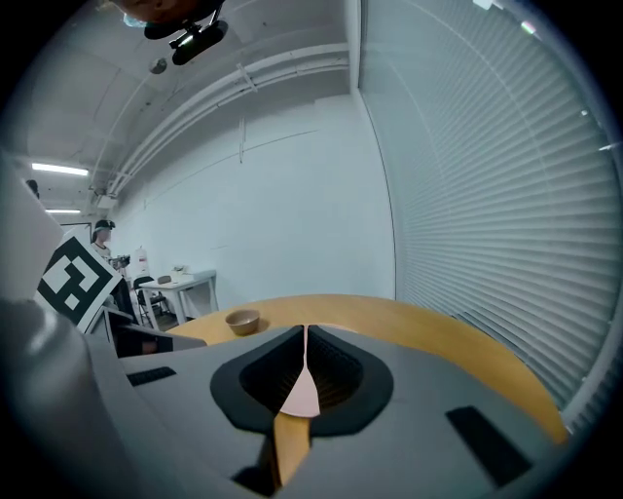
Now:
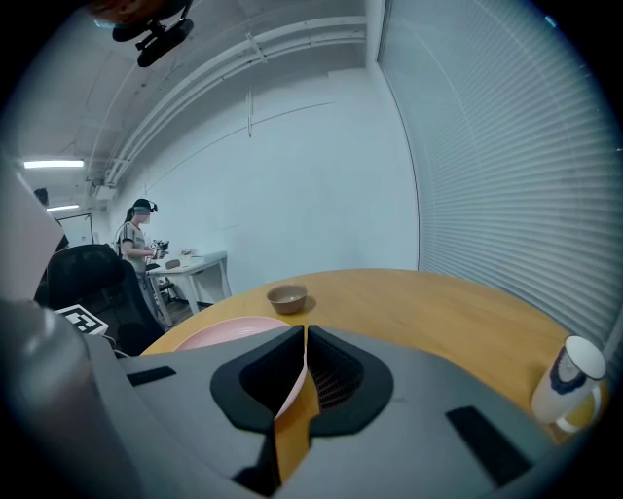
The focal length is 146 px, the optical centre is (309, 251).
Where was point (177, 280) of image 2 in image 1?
[168, 294]
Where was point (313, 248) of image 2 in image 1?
[296, 270]
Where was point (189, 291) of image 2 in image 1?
[177, 306]
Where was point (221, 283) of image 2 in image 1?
[209, 300]
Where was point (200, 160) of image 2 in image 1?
[196, 181]
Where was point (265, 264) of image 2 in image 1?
[250, 284]
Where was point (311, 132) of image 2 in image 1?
[297, 160]
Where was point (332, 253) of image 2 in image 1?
[313, 276]
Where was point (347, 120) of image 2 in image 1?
[330, 148]
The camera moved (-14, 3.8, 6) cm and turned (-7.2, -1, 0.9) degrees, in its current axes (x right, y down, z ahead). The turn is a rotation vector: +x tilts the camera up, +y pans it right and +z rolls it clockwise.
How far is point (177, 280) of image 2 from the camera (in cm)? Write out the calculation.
Same point in image 1: (168, 294)
Lens distortion: too large to triangulate
Depth ~ 182.8 cm
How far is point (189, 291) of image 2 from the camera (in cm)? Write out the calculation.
Same point in image 1: (177, 306)
Lens distortion: too large to triangulate
Depth ~ 107.9 cm
